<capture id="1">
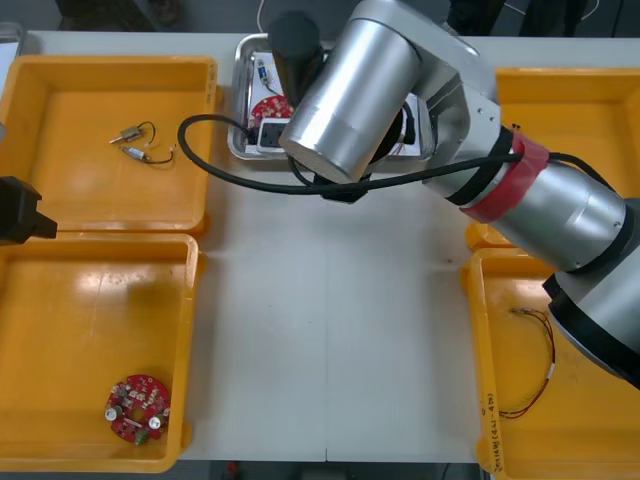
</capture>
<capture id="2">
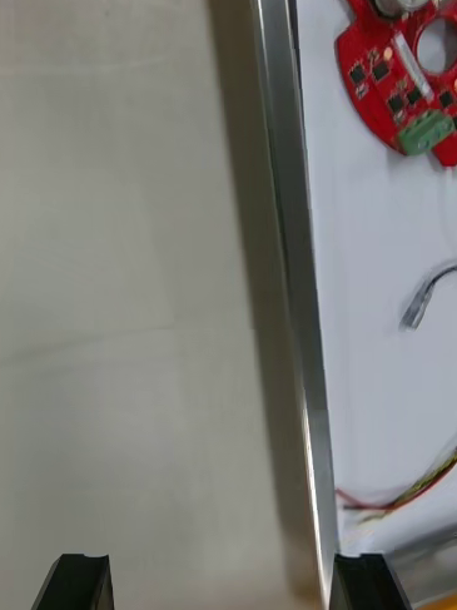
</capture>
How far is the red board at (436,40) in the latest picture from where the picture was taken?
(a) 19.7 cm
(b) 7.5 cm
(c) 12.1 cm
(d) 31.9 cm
a
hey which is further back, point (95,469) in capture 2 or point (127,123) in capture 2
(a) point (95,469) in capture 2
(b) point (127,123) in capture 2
a
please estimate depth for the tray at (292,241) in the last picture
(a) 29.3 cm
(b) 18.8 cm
b
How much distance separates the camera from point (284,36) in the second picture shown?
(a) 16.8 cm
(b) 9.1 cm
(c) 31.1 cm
a
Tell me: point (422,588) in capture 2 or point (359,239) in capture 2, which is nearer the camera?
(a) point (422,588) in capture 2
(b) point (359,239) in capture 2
b
